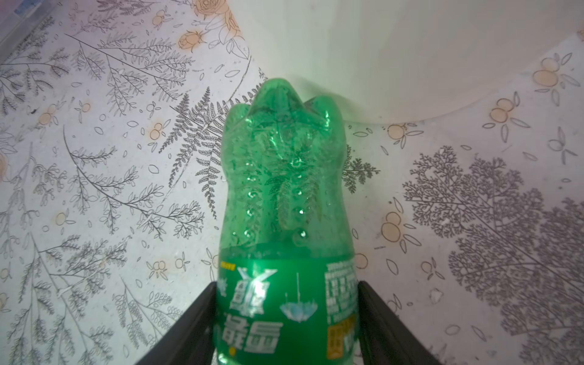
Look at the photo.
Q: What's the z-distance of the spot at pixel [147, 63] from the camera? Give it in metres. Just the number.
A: 0.180
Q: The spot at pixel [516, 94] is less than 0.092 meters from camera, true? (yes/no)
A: no
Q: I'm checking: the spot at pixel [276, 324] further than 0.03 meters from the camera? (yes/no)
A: yes
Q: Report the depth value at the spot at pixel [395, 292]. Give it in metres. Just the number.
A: 0.114
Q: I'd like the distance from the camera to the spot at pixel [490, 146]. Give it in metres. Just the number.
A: 0.123
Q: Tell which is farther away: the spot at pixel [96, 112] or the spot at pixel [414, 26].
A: spot at pixel [96, 112]
